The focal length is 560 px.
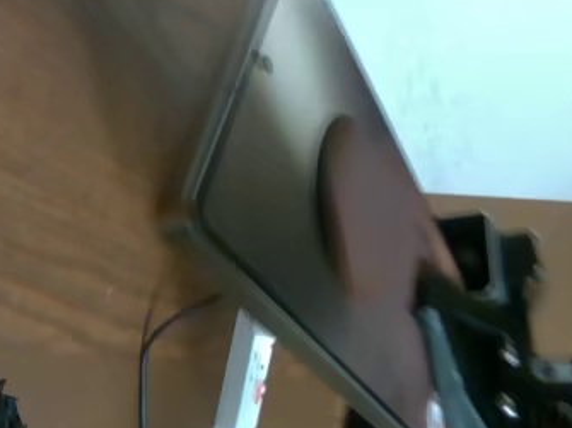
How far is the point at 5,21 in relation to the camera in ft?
0.98

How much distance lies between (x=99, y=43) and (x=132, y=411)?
0.27 m

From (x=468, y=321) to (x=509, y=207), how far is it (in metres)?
0.83

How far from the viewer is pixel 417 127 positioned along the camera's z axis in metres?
0.77

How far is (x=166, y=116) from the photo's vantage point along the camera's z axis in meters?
0.44

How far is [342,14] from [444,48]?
4.49 inches

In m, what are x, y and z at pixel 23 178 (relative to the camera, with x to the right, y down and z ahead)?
(-0.149, -0.020, 0.317)

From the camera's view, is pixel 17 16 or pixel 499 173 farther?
pixel 499 173

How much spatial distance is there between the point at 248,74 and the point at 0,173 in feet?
0.83

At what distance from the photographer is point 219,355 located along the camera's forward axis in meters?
0.56

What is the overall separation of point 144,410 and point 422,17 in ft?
1.44

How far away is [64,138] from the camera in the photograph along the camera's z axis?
1.126 ft

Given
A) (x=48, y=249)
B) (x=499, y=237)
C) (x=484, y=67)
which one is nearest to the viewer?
(x=499, y=237)

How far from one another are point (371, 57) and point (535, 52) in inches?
6.67

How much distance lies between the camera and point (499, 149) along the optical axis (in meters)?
0.79

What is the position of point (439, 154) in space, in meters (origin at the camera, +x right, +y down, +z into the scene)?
(0.234, -0.090, 0.845)

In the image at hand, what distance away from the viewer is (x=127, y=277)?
0.41 metres

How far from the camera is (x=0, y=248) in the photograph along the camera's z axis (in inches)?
12.05

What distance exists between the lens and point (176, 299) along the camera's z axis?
1.558ft

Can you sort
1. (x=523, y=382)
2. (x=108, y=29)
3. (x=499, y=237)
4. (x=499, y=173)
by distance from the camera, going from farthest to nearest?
(x=499, y=173), (x=108, y=29), (x=499, y=237), (x=523, y=382)

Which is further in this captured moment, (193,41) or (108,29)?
(193,41)

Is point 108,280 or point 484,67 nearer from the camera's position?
point 108,280

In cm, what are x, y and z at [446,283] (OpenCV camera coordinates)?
(5.0, 2.2, 17.3)
